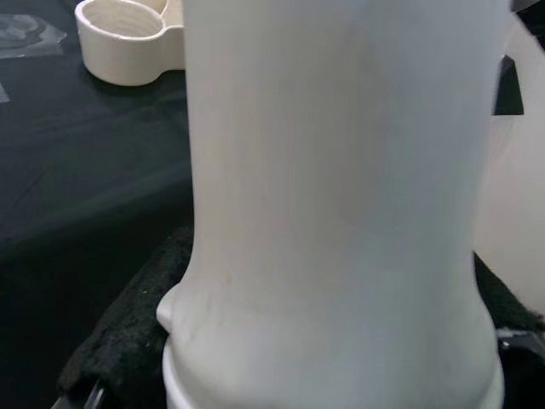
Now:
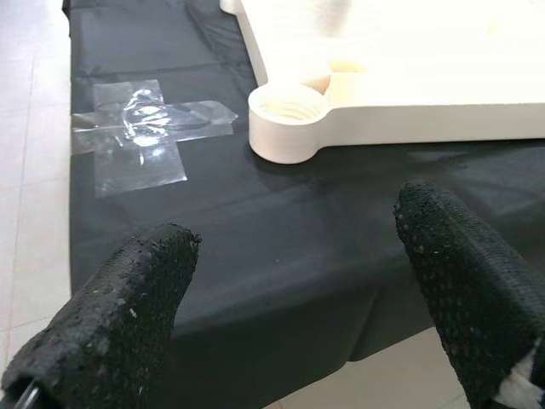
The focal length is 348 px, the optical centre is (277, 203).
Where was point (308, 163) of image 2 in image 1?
[152, 85]
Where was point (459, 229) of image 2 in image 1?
on the gripper
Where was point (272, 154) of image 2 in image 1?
[111, 75]
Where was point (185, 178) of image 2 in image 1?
[8, 100]
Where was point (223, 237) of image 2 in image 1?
[65, 158]
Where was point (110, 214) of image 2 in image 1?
out of view
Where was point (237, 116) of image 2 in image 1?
[65, 35]
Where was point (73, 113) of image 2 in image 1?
out of view
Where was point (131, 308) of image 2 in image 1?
on the gripper
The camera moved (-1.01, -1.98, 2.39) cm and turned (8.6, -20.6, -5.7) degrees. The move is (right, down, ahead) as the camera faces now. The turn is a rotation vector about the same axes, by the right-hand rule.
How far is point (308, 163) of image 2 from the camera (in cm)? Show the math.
In image 1: (152, 85)
Lens distortion: small
With the camera's turn undone = (152, 85) rotated by (-8.6, 20.6, 5.7) degrees = (293, 141)
Shift in y = 141 - 163 = -22 px
Pixels from centre = 141 - 203 = -62 px
Depth = (focal length * move down - pixels from centre * move ahead) / shift = (348 * (-1.98) - (-62) * 2.39) / (-22) = (-689.04 - (-148.18)) / (-22) = -540.86 / (-22) = 24.6 cm
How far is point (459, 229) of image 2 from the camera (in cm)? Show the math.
In image 1: it moves with the camera, so can't triangulate
Depth ≈ 7.4 cm
